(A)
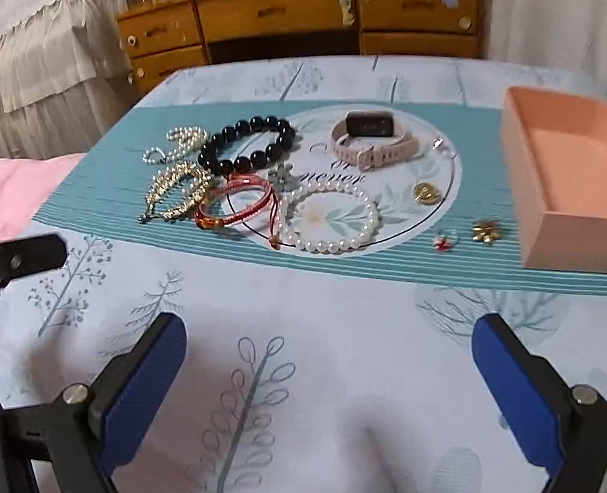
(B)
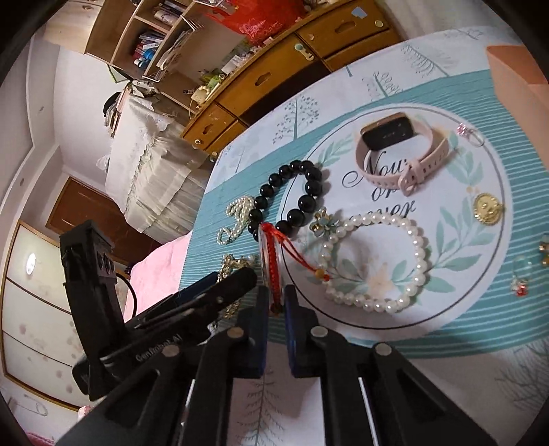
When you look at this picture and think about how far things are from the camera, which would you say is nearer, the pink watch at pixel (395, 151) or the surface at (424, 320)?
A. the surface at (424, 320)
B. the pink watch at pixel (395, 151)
A
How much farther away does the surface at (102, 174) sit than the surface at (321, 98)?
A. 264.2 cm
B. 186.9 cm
B
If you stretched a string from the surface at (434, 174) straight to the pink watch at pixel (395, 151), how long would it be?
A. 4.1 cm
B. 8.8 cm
A
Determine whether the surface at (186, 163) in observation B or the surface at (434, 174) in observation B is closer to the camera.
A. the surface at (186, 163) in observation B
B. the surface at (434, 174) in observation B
B
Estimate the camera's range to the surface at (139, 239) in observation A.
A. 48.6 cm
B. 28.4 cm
B
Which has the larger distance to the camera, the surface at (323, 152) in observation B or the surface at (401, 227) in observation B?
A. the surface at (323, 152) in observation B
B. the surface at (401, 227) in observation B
A
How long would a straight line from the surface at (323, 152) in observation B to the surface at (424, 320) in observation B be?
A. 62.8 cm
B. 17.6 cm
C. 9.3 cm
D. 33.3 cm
B
